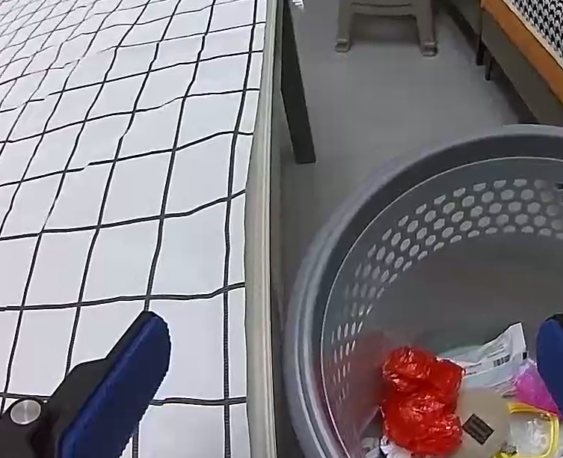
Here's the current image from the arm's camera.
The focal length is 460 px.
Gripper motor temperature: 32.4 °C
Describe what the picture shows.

Blue-tipped gripper fingers frame a view of a white surface with black grid lines next to a grey perforated basket holding a crumpled red plastic bag and other small items, with the legs of a stool or chair on the grey floor behind.

Please estimate how far the checked tablecloth at 18,137 lies from the surface at 450,379. Reply in plain English.

It comes to 38.1 centimeters.

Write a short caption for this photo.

A grey basket of assorted items stands beside a table with a white and black grid-patterned top.

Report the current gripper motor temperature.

32.4 °C

what is distance of the surface at 558,206 to the camera
Reply in plain English.

I'd say 27.3 centimeters.

